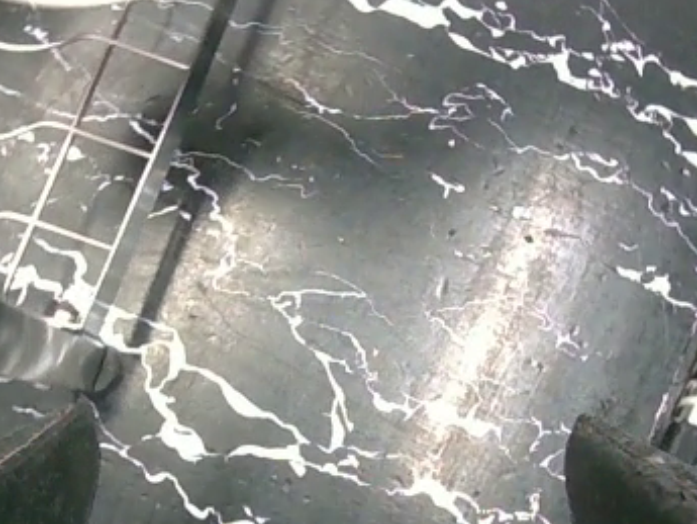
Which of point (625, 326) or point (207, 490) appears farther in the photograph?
point (625, 326)

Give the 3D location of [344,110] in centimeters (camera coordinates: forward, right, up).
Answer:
(36.1, -0.2, 6.7)

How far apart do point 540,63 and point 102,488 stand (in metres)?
0.271

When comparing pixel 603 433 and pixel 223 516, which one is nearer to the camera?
pixel 603 433

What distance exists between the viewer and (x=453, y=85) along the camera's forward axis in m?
0.370

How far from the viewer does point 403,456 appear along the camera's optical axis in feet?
1.094

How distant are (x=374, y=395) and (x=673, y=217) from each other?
0.163 meters

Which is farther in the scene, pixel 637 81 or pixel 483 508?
pixel 637 81

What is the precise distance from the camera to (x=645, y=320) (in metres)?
0.359

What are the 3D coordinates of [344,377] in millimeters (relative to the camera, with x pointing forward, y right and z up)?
(337, -2, -50)

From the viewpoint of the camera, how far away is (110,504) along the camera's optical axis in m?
0.315

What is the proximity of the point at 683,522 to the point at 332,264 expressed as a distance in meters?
0.258

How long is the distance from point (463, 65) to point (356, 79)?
0.050 meters

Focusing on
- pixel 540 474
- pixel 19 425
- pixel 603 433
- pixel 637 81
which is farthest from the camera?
pixel 637 81

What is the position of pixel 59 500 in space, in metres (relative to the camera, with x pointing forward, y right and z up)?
(0.126, -0.047, -0.039)

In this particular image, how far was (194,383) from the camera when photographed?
0.329 m

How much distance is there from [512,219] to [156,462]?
188 millimetres

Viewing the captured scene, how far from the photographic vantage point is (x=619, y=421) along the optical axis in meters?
0.349

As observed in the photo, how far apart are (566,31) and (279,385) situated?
0.697 feet

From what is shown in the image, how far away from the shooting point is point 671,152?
1.238 ft

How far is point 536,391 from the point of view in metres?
0.346

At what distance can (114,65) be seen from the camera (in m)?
0.352

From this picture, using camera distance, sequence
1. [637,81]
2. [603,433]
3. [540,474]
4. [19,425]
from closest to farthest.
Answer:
[603,433] → [19,425] → [540,474] → [637,81]
